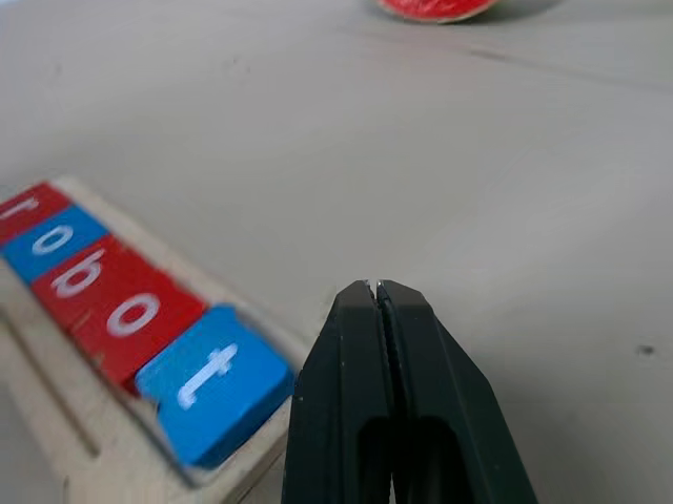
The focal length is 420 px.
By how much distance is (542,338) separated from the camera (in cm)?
10.0

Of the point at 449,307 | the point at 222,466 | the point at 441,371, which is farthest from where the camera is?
the point at 449,307

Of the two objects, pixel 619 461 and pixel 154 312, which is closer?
pixel 619 461

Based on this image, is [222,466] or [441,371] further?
[222,466]

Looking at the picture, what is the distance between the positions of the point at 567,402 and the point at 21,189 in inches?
8.96

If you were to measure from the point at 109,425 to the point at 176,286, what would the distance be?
0.133 ft

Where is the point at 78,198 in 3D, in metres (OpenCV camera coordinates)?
(-0.108, -0.022, 0.174)

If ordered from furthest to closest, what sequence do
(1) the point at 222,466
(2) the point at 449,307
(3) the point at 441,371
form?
(2) the point at 449,307
(1) the point at 222,466
(3) the point at 441,371

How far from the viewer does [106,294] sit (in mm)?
124

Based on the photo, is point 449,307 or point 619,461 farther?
point 449,307

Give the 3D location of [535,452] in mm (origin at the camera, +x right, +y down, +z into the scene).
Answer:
(41, 41, 84)

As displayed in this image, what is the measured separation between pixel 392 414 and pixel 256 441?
47mm

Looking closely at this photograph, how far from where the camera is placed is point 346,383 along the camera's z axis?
0.206 feet

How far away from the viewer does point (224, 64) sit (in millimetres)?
262

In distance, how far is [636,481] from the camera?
77 millimetres

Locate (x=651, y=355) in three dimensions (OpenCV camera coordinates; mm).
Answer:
(72, 24, 93)

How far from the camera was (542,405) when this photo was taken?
0.294 ft

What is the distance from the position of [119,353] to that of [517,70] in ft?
0.671

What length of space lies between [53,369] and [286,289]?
0.069 m

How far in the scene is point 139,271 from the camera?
0.425 feet

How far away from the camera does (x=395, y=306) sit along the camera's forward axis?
0.267ft

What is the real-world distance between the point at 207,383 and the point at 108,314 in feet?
0.143

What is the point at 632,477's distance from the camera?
7.8 cm
